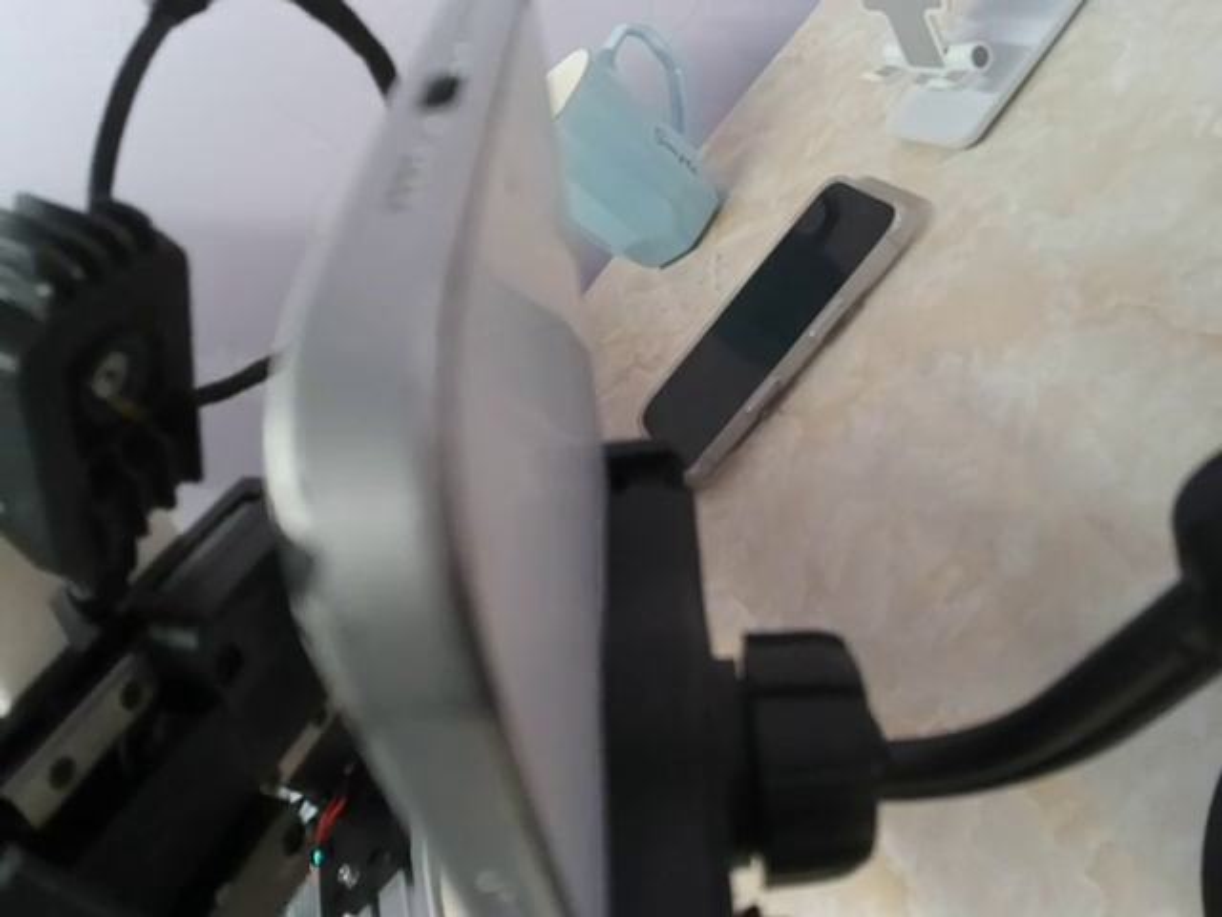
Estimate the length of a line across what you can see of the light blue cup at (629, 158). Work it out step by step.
True size ~ 12.3 cm
Edges: (596, 53), (663, 264)
Size in pixels = sqrt((663 - 596)**2 + (264 - 53)**2) = 221 px
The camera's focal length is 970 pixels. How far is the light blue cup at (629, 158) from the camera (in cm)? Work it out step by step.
Distance from the camera = focal length * true size / size in pixels = 970 * 12.3 / 221 = 54.0 cm
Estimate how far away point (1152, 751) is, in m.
0.211
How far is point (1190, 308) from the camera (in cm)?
26.2
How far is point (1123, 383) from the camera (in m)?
0.270
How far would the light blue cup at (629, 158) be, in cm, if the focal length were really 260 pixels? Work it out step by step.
Distance from the camera = focal length * true size / size in pixels = 260 * 12.3 / 221 = 14.5 cm
